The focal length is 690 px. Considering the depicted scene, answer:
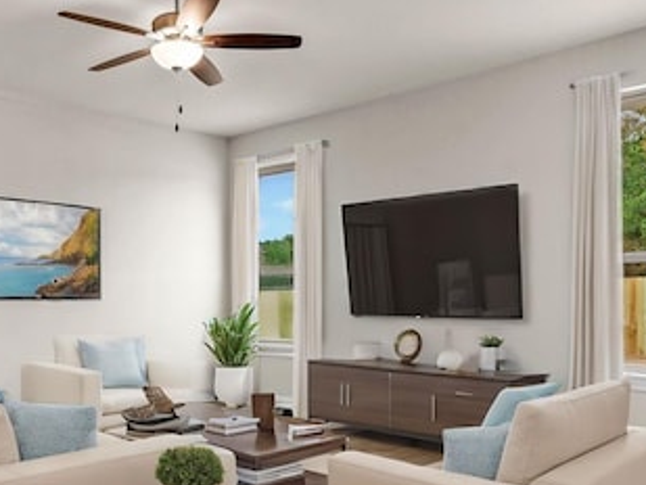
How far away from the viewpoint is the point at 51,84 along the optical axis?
17.4ft

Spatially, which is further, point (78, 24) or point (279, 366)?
point (279, 366)

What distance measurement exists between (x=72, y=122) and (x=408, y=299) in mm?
3274

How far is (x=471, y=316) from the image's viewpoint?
5438mm

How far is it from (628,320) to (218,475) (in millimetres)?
3975

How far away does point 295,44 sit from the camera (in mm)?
3678

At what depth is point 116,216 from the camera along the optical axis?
20.2 feet

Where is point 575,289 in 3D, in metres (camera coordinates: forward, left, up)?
(4.94, -1.64, -0.33)

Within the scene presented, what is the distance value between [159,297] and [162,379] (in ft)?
4.73

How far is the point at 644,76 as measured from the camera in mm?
4882

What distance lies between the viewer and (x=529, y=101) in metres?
5.34

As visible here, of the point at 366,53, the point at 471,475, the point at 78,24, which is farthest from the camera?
the point at 366,53

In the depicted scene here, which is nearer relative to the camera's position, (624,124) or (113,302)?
(624,124)

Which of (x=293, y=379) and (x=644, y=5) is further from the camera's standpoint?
(x=293, y=379)

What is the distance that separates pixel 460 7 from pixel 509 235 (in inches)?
67.9

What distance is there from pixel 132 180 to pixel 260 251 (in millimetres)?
1531

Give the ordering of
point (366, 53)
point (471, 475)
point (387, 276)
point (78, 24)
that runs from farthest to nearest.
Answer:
point (387, 276) → point (366, 53) → point (78, 24) → point (471, 475)

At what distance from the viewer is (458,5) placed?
4303 mm

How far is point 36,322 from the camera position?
5.46 meters

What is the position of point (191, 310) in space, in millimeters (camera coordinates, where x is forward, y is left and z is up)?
(6760, 1337, -684)

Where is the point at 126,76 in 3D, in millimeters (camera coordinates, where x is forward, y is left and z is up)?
(5173, 1512, 1266)

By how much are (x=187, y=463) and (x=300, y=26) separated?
3.42 metres

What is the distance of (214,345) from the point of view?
673cm
